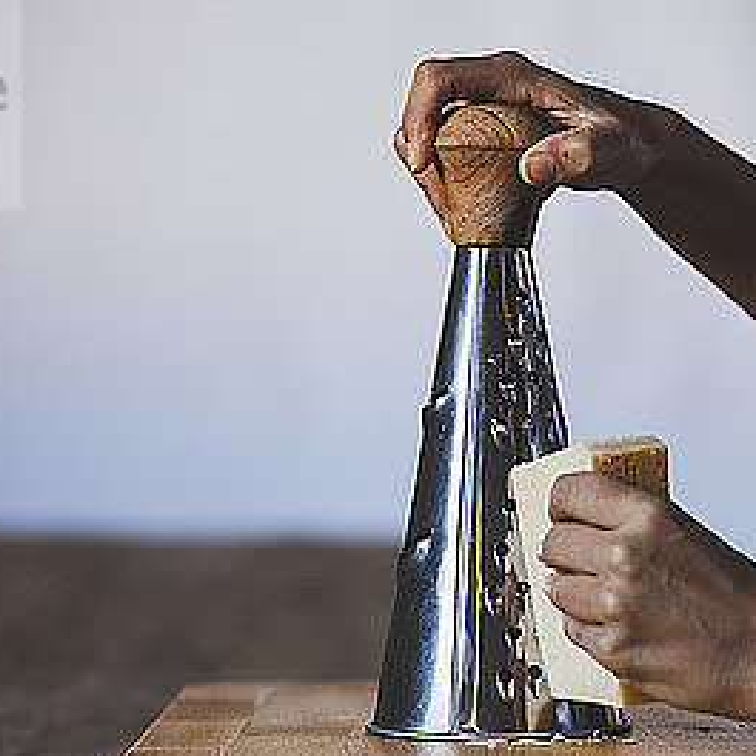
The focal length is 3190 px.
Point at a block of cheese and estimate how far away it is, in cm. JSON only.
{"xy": [532, 571], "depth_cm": 134.1}
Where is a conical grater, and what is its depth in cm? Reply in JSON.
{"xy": [474, 463], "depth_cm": 143.3}
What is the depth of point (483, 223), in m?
1.43
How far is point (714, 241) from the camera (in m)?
1.66
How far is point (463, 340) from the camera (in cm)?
145.0
